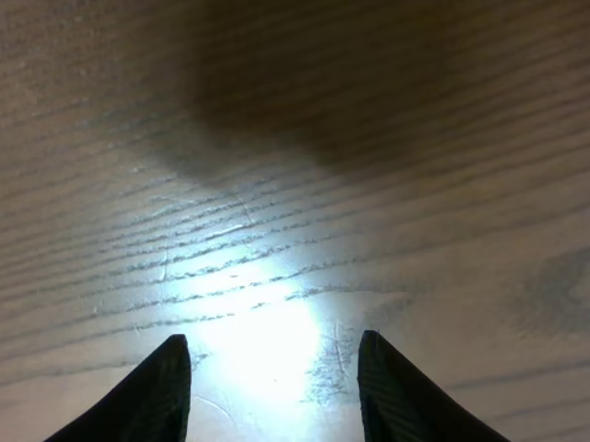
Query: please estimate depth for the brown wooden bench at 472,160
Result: 14.3 centimeters
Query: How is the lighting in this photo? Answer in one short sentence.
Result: A bright glare shows near the bottom centre, while the top is darker and shadowed.
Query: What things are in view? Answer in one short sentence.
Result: Two black gripper fingertips and a brown wood-grain surface are in view.
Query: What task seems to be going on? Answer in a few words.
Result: No clear task; the gripper is empty.
